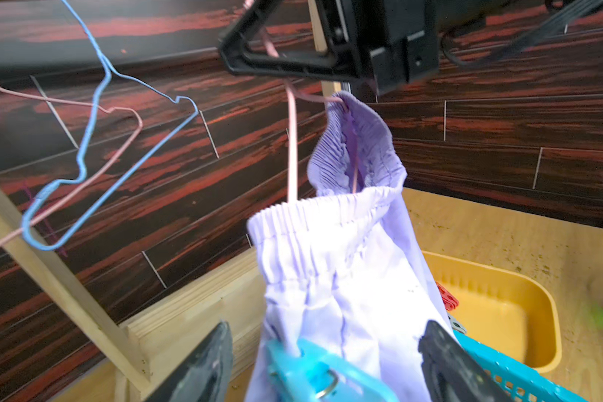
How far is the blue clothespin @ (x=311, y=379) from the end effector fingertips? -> 1.6cm.
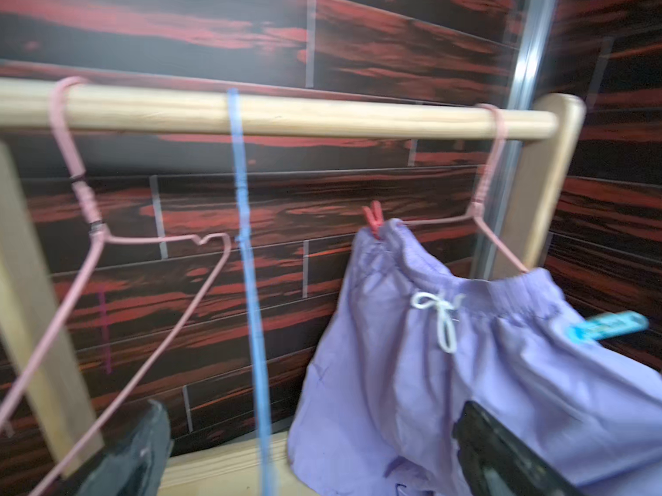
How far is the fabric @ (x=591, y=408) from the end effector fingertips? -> 27.3cm.
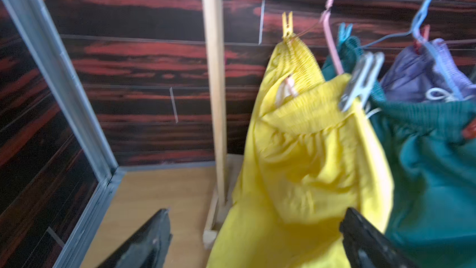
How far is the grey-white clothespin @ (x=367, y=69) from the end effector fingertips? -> 14.9cm.
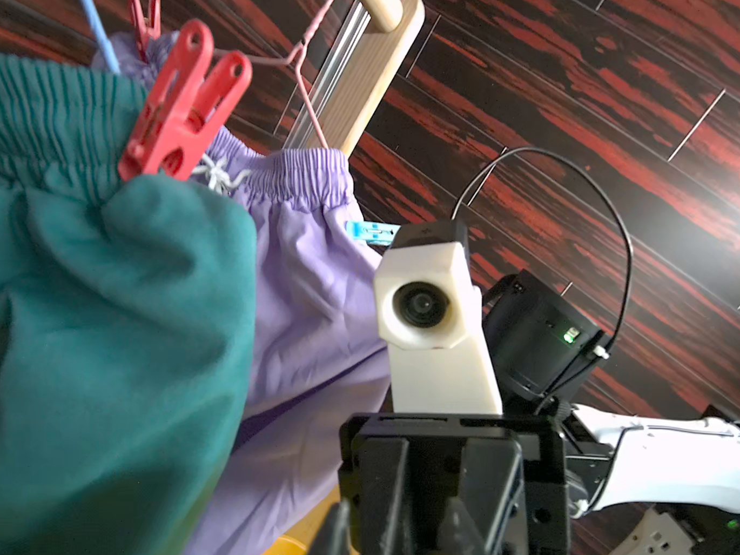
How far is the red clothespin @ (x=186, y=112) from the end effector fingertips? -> 13.2cm.
